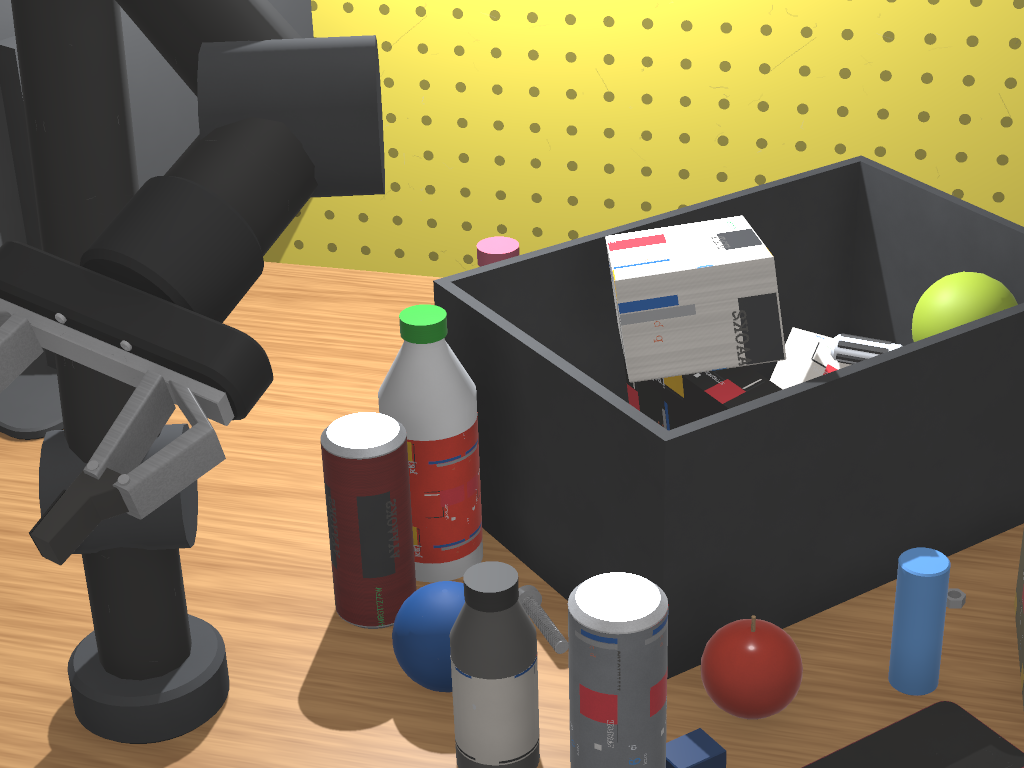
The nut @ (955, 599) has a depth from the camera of 117.9 cm.
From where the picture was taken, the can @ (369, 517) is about 113.5 cm away.
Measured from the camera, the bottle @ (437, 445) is 117.4 cm away.
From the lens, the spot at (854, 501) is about 115.6 cm away.
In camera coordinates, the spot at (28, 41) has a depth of 94.7 cm.
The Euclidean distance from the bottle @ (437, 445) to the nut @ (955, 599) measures 34.5 cm.
